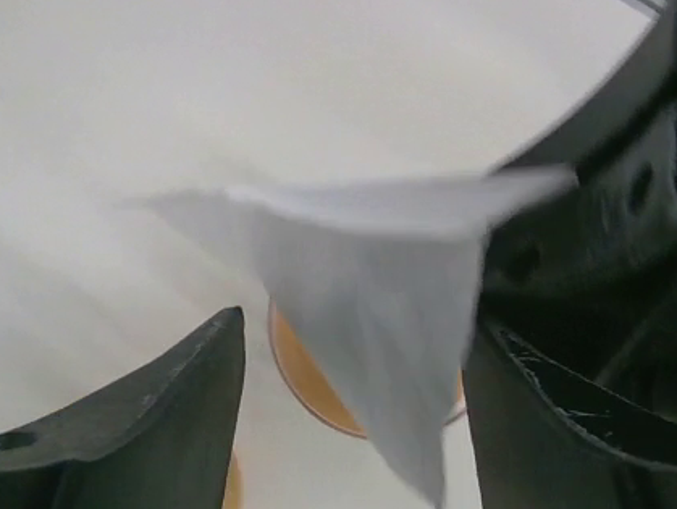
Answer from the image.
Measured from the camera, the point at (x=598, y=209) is 11 cm away.
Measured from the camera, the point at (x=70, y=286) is 52 cm away.
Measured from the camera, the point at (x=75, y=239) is 53 cm away.
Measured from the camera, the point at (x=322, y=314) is 14 cm away.
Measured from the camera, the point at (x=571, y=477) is 7 cm away.
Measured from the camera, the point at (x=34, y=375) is 50 cm away.
